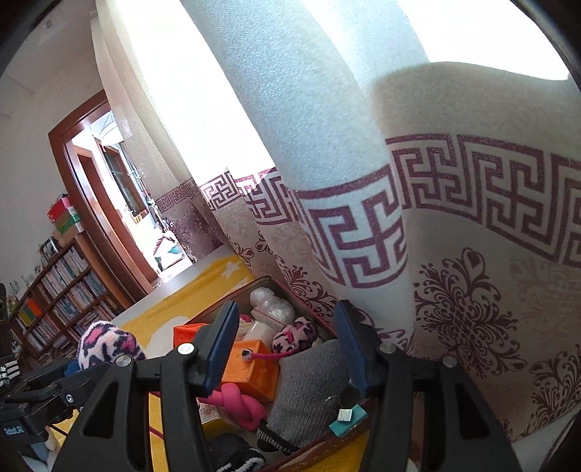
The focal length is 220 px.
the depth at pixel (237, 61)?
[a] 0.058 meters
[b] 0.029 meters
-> a
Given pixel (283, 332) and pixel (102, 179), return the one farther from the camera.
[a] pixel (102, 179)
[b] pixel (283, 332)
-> a
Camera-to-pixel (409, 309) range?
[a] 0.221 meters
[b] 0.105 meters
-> b
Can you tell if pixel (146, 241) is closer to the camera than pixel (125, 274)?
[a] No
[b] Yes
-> a
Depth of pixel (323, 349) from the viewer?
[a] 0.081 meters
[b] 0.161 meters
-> b
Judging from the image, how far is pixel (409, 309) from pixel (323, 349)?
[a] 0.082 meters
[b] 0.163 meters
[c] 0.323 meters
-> a
